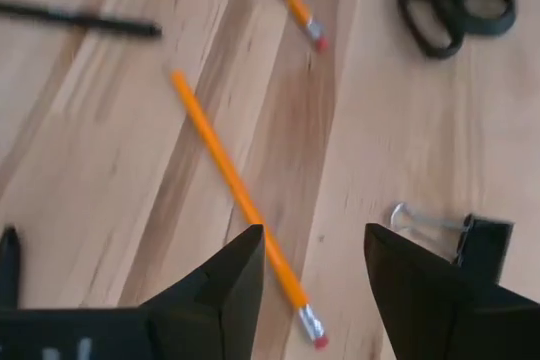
Q1. If the gripper moved left, as seen from its wrist camera, would that carry it toward the black binder clip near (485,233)?
A1. No

Q2. If the black binder clip slid a bit rightward in the camera's view, would the room between it and the gripper become larger or smaller?
A2. Larger

